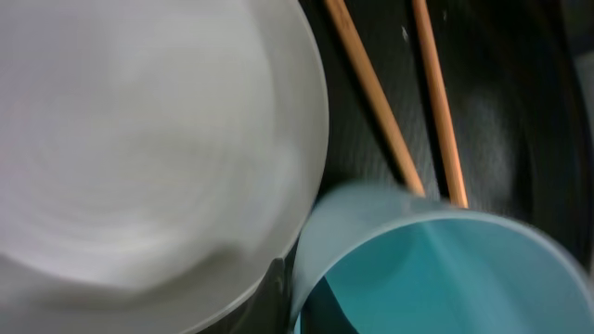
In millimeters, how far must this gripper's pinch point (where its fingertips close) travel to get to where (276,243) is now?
46

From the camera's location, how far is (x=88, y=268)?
13.9cm

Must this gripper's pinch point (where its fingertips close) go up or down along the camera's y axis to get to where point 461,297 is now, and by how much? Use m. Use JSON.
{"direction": "down", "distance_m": 0.021}

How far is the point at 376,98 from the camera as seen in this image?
0.153 meters

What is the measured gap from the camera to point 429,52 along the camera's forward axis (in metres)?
0.157

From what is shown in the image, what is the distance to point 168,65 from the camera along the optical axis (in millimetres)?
139

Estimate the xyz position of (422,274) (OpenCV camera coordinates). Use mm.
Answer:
(59, 50, 141)

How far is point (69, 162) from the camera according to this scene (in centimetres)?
13.5

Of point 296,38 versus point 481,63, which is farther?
point 481,63

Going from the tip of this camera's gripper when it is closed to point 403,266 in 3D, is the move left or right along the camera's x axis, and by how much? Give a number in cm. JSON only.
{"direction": "right", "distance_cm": 5.3}

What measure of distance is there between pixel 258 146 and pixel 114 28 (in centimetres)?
8.3

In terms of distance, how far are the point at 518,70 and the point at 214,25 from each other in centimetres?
16.3

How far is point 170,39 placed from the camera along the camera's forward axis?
139mm

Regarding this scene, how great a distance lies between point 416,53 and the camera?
15.9 centimetres

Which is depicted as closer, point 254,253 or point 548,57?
point 254,253

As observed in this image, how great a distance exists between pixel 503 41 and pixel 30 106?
0.776 feet

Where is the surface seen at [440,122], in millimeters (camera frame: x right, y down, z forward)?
(76, -24, 160)

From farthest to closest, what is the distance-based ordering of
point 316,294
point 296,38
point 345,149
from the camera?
point 345,149
point 296,38
point 316,294

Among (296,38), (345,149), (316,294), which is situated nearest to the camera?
(316,294)

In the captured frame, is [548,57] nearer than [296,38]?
No

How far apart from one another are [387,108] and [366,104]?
11 mm

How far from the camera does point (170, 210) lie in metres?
0.143

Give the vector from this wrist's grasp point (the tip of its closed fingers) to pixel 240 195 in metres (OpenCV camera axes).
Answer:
(-0.027, -0.020, 0.052)

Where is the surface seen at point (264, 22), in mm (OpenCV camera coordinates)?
(-15, -66, 137)

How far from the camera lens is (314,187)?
13.9 centimetres

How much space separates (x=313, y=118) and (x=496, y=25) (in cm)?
11.8

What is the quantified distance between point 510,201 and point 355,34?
13.0 cm
